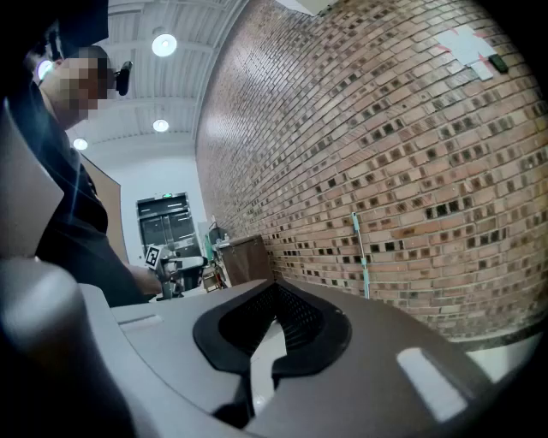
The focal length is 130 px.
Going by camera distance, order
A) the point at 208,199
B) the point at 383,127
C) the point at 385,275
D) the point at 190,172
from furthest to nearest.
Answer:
the point at 190,172, the point at 208,199, the point at 385,275, the point at 383,127

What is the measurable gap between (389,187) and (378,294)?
0.620 m

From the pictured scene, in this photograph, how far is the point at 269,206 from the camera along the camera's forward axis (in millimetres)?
1268

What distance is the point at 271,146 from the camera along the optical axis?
1068mm

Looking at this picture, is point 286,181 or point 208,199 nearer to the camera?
point 286,181

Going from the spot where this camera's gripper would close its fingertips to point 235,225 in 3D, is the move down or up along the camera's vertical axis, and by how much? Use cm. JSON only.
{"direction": "down", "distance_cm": 9.9}

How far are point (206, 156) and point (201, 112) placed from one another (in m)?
1.942

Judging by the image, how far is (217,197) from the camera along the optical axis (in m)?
2.777

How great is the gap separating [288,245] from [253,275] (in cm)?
42.2

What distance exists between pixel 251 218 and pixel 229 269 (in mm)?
714

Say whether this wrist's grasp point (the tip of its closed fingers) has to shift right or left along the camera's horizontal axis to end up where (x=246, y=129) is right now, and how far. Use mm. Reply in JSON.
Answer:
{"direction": "left", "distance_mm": 340}

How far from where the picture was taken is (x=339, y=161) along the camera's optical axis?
0.656m

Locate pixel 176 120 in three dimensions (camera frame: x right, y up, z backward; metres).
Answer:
(-3.933, 3.837, -3.649)

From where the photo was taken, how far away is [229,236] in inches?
99.74

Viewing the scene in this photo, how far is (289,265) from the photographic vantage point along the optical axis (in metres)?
1.195

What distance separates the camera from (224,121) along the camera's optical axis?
1783 mm

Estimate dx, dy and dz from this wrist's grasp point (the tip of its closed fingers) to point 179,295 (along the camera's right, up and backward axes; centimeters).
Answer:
(-27.2, -17.6, -18.1)

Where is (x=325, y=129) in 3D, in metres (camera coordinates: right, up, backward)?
(0.300, 0.524, -0.663)

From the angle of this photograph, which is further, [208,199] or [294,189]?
[208,199]

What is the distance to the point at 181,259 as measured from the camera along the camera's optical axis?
0.968 feet

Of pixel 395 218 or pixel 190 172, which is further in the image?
pixel 190 172

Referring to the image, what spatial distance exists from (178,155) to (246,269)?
19.203 ft

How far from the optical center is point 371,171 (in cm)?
53.9

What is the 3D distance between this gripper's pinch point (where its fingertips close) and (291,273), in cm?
121.7

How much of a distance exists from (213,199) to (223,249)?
2.405 meters

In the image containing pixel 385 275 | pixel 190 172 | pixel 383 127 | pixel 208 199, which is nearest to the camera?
pixel 383 127

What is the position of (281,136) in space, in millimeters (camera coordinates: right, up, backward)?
(43, 652, -950)
